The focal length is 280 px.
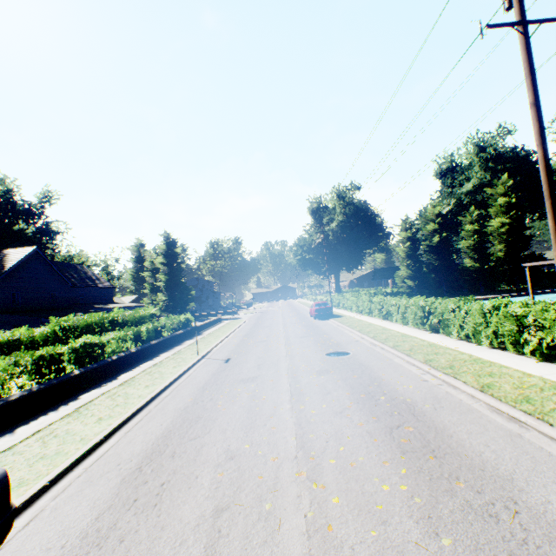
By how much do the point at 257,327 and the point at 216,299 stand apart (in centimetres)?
4860

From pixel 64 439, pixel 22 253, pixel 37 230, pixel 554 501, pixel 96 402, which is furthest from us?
pixel 37 230

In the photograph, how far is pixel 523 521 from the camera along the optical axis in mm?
3252

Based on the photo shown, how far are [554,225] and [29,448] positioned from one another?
43.3ft

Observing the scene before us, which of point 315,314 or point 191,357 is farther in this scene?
point 315,314

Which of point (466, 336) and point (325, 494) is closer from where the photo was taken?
point (325, 494)

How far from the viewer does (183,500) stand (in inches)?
165

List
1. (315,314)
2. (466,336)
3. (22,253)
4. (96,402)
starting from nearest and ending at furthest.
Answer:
(96,402) < (466,336) < (315,314) < (22,253)

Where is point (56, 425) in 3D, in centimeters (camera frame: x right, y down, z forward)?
(-585, 389, 735)

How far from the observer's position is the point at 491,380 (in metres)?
7.24

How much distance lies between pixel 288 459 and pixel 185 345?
51.0ft

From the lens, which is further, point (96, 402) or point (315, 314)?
point (315, 314)

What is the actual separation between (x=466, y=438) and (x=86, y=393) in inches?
455

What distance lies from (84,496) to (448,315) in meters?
14.1

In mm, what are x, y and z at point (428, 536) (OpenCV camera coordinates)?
(1728, 2963, 3188)

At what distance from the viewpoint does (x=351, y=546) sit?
10.4 feet

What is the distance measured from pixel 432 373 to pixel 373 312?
15.4 meters

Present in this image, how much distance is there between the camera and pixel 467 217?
133 ft

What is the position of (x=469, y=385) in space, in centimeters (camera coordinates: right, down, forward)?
(490, 274, 711)

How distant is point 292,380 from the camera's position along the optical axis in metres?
9.36

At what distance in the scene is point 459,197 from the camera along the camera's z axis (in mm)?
48312

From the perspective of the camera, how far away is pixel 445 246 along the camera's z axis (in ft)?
130

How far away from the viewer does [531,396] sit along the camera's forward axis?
6133mm
